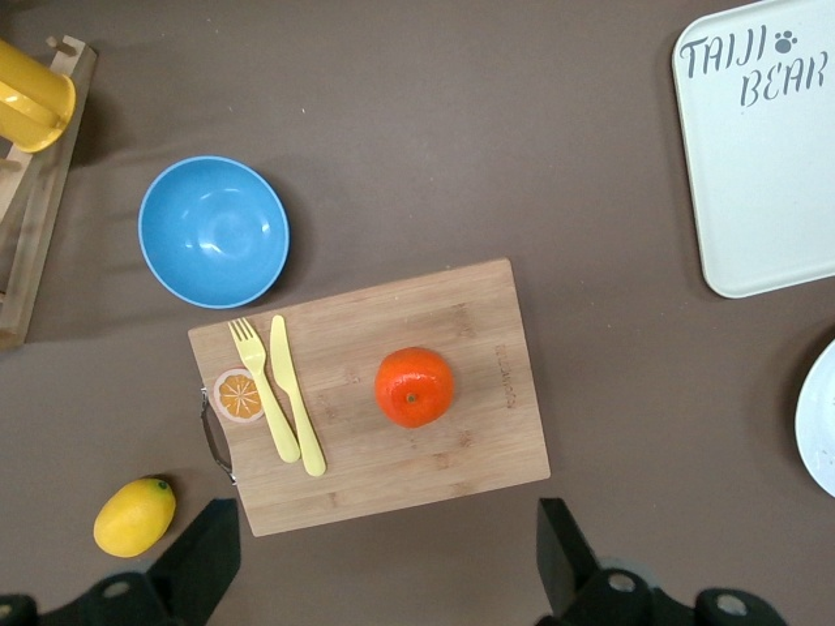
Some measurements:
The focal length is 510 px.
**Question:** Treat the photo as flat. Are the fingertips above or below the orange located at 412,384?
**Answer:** below

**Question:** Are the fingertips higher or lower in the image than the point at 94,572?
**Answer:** higher

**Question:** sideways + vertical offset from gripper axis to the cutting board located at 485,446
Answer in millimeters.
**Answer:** 77 mm right, then 103 mm down

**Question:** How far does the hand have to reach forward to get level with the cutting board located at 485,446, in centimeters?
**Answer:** 35.5 cm

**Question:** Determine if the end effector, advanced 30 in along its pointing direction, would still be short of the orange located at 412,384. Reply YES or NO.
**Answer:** NO

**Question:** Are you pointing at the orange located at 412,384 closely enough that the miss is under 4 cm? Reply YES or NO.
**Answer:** YES

